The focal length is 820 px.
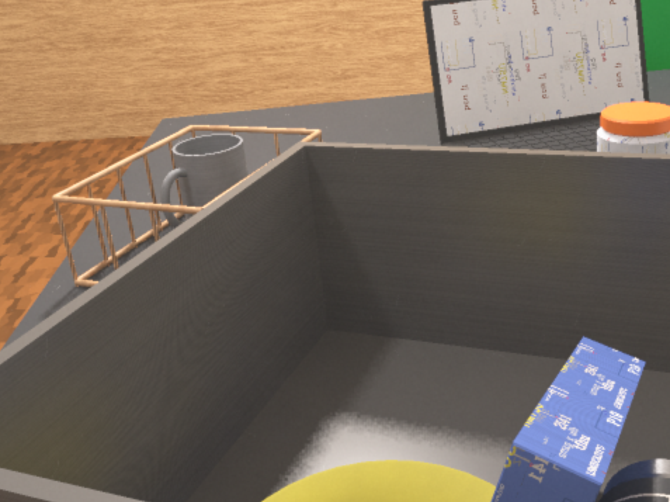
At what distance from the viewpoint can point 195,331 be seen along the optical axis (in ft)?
1.73

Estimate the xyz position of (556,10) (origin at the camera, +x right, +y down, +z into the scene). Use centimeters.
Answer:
(30.9, -33.5, 112.9)

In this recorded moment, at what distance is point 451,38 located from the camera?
1112 millimetres

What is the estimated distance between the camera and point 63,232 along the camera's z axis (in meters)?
0.83

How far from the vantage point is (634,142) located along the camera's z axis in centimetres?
72.8

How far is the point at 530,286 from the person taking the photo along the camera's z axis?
0.62 metres

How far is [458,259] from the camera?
0.63m

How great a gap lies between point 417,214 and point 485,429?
171 mm

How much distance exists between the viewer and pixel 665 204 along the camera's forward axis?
1.804 ft

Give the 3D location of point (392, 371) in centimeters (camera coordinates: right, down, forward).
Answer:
(4.5, 9.5, 64.4)

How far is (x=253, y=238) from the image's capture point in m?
0.58

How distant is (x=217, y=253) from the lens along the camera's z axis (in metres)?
0.54

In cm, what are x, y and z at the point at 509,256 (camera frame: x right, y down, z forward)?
(13.2, 0.4, 61.5)
